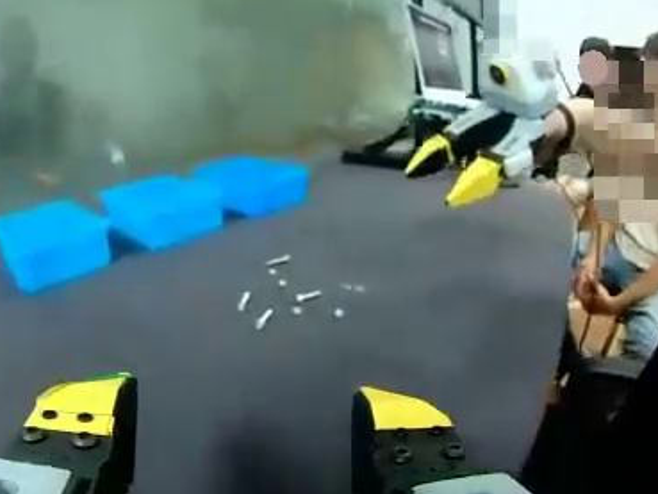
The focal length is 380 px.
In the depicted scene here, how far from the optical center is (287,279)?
36.6 centimetres

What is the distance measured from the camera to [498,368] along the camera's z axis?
9.82 inches

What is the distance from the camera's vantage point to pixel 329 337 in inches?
11.17

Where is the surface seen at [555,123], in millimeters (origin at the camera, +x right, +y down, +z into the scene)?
(239, -117, 322)

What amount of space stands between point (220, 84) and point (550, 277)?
28.26 inches

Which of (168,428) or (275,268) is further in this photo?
(275,268)

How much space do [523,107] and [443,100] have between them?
566 millimetres

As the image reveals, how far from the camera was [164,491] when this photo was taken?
5.84 inches

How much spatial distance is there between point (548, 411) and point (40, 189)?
733 millimetres

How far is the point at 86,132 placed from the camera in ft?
1.782

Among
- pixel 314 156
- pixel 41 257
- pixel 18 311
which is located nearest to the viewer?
pixel 18 311

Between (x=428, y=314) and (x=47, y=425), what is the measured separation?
11.59 inches

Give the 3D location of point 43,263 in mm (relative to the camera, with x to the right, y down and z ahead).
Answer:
(-281, 20, 299)

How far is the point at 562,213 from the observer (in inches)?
22.84

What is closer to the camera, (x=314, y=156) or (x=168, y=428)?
(x=168, y=428)

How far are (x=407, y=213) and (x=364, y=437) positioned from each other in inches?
19.20

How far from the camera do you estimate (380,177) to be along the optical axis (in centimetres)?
76.2

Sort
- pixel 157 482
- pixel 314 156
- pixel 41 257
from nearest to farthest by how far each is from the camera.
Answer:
1. pixel 157 482
2. pixel 41 257
3. pixel 314 156

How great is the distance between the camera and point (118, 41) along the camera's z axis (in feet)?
1.748

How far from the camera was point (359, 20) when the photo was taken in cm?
105.9

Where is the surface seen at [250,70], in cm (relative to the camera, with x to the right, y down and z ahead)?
(-16.9, -40.9, 79.4)

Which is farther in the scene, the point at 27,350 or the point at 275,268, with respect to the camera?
the point at 275,268

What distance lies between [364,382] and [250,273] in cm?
18.2
